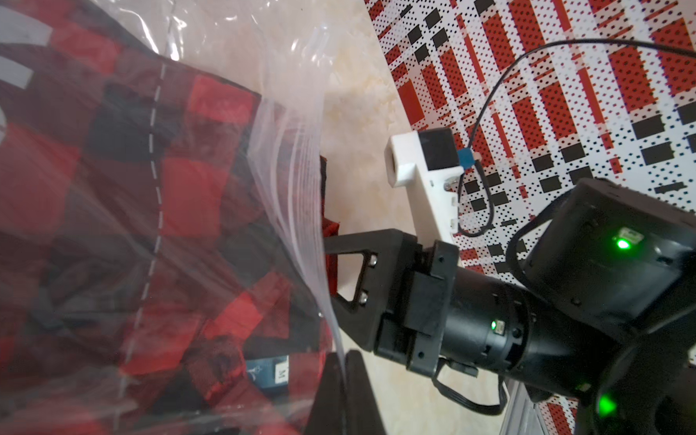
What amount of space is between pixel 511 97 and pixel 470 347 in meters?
0.370

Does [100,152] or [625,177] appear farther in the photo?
[625,177]

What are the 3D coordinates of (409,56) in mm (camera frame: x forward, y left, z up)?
(455, -105, 261)

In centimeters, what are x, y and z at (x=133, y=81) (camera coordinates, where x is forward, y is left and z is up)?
(14.1, 11.9, 7.1)

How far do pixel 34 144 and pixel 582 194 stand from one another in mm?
257

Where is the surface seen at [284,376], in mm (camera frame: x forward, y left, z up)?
(160, 39, -91)

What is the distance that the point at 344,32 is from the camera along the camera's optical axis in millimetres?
343

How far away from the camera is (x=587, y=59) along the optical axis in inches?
12.84

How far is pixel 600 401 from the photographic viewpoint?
0.140 meters

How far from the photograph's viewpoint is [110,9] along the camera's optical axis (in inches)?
5.59

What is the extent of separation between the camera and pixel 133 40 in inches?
5.76

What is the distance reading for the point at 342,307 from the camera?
157 mm

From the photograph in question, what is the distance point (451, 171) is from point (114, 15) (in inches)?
8.67

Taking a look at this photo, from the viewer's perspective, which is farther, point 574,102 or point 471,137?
point 471,137

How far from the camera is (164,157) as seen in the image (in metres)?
0.143

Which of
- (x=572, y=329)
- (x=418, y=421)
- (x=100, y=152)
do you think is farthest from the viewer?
(x=418, y=421)

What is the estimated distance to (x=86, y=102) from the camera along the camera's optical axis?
0.408 ft

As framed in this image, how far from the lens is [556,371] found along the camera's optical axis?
14.9 centimetres

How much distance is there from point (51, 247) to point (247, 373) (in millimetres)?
109

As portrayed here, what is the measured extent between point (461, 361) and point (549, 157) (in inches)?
13.73

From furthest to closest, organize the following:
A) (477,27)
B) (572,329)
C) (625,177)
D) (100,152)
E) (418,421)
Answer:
(477,27)
(625,177)
(418,421)
(572,329)
(100,152)

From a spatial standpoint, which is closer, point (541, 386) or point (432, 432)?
point (541, 386)

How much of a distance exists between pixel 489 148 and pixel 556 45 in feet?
0.451
